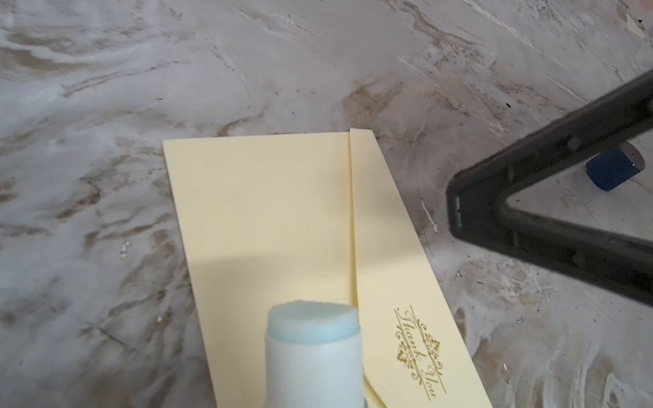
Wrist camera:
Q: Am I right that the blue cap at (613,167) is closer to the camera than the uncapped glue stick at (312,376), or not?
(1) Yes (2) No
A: 2
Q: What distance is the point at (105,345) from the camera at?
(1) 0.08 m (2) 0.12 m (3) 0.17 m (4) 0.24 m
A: 2
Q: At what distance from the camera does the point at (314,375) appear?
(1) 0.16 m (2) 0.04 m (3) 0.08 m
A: 3
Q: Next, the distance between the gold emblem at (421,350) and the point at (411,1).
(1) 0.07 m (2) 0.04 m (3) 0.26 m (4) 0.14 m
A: 3
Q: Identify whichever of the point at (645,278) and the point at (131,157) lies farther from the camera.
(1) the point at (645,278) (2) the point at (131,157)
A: 2
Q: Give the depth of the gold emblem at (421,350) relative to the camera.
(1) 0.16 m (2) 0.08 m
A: 1
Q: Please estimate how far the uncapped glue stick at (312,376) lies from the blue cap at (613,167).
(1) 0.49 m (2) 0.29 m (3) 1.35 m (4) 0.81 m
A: 2
